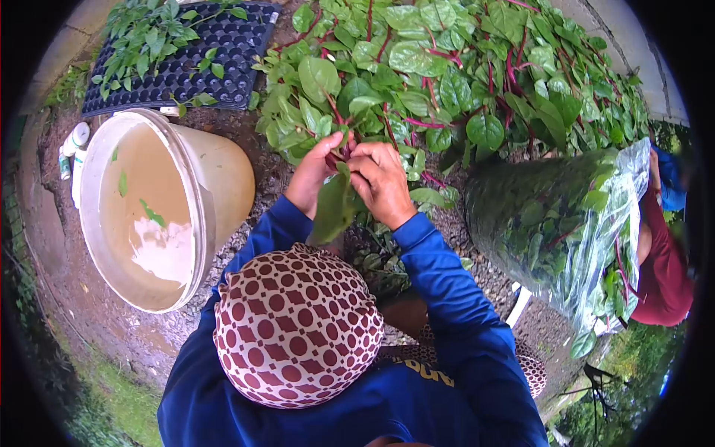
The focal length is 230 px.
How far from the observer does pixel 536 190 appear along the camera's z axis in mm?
300

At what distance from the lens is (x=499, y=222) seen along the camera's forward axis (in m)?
0.397

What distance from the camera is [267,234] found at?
0.312m

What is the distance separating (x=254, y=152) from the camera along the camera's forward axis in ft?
1.540

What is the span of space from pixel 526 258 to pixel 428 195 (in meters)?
0.240

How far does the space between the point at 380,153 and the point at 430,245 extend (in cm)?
14.4

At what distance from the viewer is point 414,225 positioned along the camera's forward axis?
0.319m

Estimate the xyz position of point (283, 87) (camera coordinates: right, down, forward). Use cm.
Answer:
(-12.6, -24.5, 34.1)

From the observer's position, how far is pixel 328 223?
0.289m

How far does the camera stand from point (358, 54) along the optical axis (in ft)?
1.227

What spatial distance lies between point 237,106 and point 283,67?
0.133 metres

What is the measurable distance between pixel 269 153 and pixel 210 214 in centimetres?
29.3

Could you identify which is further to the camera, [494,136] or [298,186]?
[494,136]

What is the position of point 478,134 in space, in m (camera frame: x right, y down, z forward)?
(0.247, -0.178, 0.379)

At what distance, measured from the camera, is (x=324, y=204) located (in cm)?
30.6

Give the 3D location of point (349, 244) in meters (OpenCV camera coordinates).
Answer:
(-0.011, 0.050, 0.568)

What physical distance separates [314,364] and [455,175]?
1.888 feet

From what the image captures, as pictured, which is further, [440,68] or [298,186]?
[440,68]

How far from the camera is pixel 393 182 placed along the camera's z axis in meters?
0.297

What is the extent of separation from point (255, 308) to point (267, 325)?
0.012 meters
